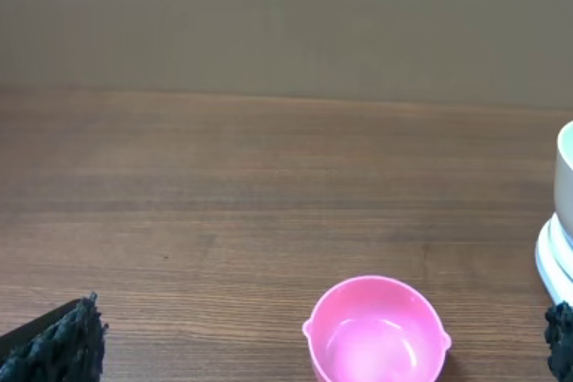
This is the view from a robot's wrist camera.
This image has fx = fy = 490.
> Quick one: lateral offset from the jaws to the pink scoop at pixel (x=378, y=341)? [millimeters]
right by 24
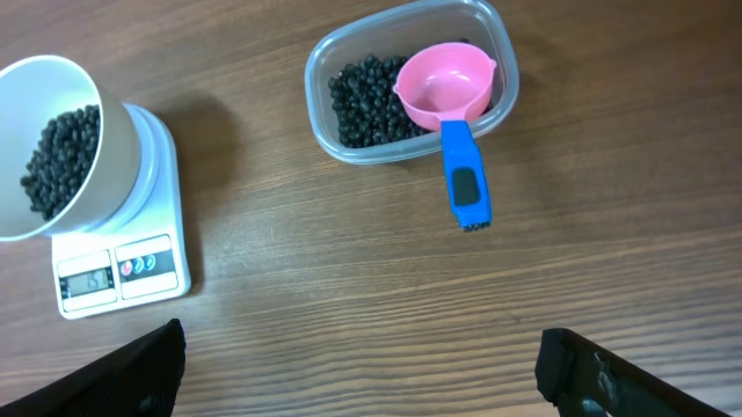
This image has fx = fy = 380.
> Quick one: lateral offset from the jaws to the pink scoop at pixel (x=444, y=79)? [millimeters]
right by 64
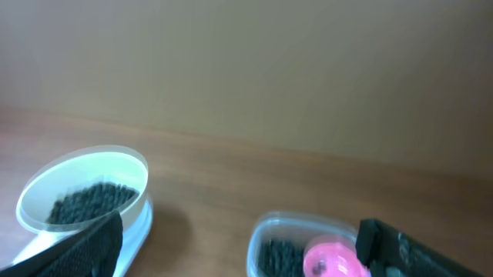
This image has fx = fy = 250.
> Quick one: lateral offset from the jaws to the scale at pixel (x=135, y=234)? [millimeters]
left by 167
